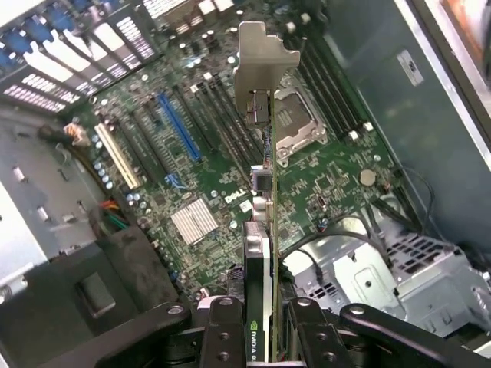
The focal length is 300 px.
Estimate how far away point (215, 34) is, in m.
0.365
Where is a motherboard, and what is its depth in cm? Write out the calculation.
Pixel: (174, 152)
Edge pixels: (113, 196), (343, 74)
Apparent span = sqrt((343 - 113)^2 + (196 - 74)^2) = 260 px
Real span ≈ 31.7 cm
Depth = focal length * real span / apparent span = 300 * 31.7 / 260 = 36.6 cm
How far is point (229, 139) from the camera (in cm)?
36.7
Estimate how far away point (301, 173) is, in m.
0.372
